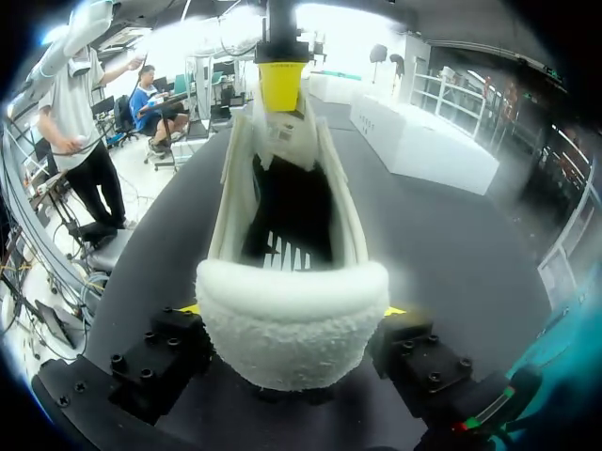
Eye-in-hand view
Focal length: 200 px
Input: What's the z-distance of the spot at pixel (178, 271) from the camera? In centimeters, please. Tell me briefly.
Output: The spot at pixel (178, 271) appears at a camera distance of 15.8 cm.
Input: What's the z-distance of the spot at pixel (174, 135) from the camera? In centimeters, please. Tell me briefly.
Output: The spot at pixel (174, 135) appears at a camera distance of 177.2 cm.
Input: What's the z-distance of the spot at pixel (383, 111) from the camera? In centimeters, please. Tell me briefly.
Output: The spot at pixel (383, 111) appears at a camera distance of 32.0 cm.
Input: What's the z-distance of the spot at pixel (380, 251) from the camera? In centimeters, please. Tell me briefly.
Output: The spot at pixel (380, 251) appears at a camera distance of 18.7 cm.
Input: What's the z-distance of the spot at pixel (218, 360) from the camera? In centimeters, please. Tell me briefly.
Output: The spot at pixel (218, 360) appears at a camera distance of 10.9 cm.
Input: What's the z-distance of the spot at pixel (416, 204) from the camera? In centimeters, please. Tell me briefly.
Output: The spot at pixel (416, 204) appears at a camera distance of 25.0 cm.
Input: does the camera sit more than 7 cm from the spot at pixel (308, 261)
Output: Yes
